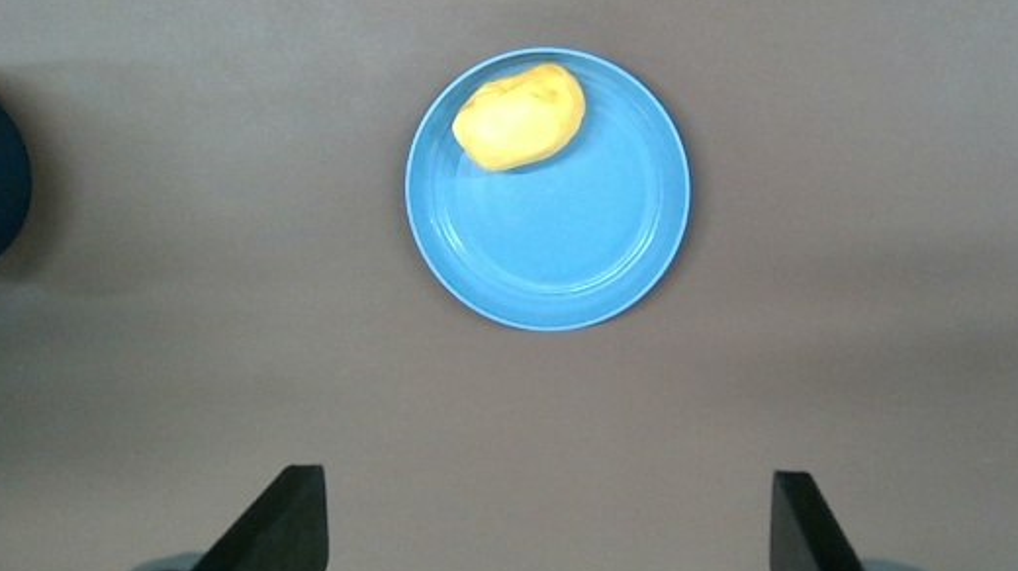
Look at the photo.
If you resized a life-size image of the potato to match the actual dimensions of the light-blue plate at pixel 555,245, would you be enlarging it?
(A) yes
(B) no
(A)

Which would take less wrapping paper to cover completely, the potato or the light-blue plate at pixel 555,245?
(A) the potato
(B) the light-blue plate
(A)

